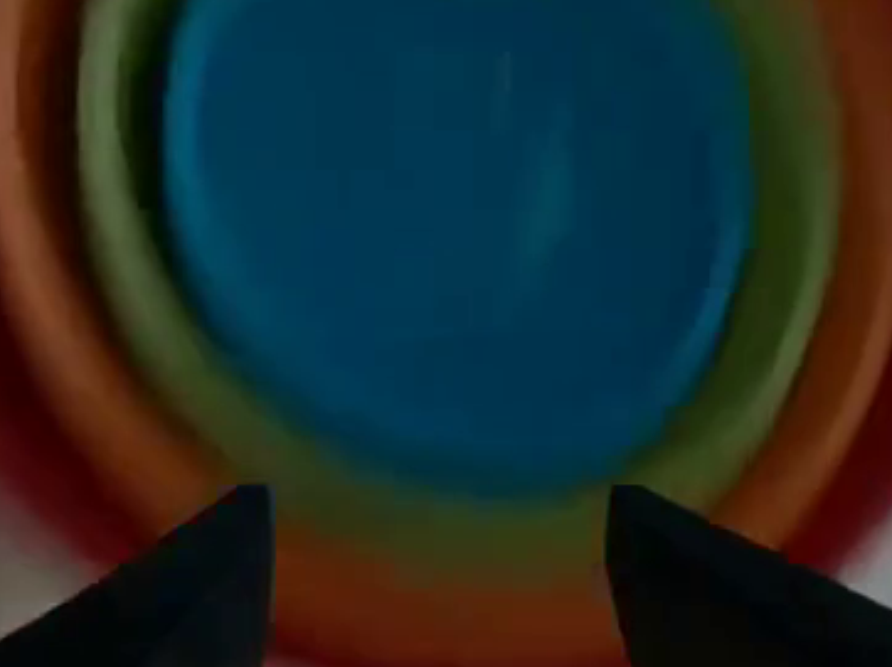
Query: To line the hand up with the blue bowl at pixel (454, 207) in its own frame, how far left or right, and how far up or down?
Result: Right: 0.5 inches; up: 1.0 inches.
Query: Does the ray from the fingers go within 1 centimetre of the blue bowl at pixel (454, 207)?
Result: No.
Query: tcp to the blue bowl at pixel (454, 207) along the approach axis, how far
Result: 4.0 inches.
